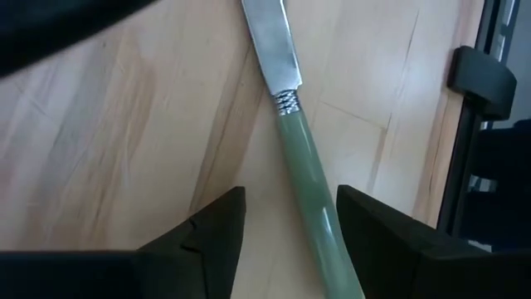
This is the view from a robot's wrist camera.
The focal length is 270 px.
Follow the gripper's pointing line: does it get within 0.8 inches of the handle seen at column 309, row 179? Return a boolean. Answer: True
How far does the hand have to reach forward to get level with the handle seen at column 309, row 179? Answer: Close to 1 centimeter.
